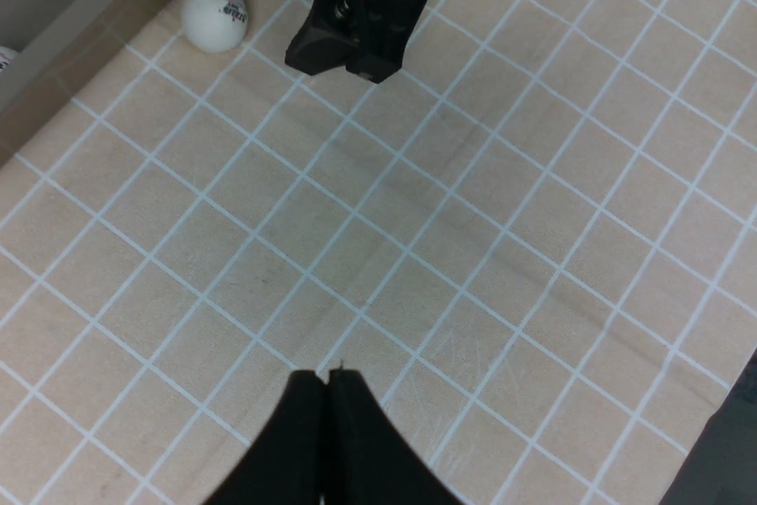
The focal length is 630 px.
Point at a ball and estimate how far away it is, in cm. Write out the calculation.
Location: (226, 29)
Opposite edges: (183, 26), (247, 26)
Size in the image = 247 - 183 = 64 px
Real size ≈ 3.8 cm
Depth = focal length × real size / size in the image = 630 × 3.8 / 64 = 37.4 cm
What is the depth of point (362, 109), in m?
0.390
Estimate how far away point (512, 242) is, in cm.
37.6
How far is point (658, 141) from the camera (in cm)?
39.8
